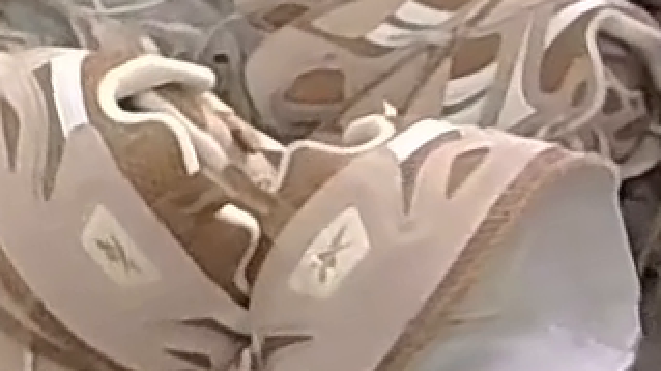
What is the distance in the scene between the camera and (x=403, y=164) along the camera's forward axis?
1.634 feet

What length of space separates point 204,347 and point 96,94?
11.3cm

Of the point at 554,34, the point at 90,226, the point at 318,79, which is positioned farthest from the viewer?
the point at 318,79

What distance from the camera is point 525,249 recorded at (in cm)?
63.4

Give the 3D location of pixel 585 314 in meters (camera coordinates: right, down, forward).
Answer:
(0.132, 0.067, 0.660)

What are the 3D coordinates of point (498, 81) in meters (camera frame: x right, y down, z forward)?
(0.108, -0.067, 0.820)

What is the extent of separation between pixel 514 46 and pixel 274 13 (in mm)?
191

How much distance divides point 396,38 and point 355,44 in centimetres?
3.0

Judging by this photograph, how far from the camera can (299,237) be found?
19.24 inches

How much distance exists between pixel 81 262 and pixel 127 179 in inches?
1.48

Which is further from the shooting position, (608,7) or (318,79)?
(318,79)

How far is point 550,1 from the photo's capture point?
81.5cm

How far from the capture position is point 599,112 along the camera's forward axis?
81.7 centimetres

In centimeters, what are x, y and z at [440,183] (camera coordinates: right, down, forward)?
(4.3, -0.1, 49.5)

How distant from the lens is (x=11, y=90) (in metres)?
0.495

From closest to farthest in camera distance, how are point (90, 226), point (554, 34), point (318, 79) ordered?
point (90, 226)
point (554, 34)
point (318, 79)

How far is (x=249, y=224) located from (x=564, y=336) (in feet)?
0.759

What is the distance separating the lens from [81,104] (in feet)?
1.583

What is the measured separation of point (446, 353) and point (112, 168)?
206 millimetres

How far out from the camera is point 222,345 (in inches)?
20.67

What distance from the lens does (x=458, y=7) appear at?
853 mm

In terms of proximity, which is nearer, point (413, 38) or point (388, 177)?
point (388, 177)
